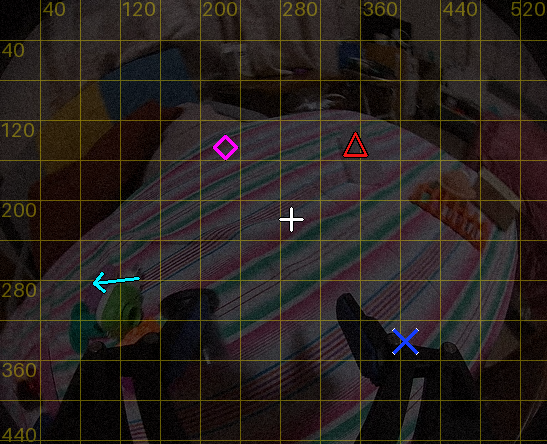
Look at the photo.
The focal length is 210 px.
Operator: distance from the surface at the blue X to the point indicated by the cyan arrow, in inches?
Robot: 12.9
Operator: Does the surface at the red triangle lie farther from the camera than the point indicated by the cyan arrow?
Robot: yes
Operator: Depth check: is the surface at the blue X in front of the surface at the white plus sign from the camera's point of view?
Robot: yes
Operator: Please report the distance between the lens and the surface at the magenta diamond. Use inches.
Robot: 15.3
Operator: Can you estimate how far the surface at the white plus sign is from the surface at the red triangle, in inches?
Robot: 8.1
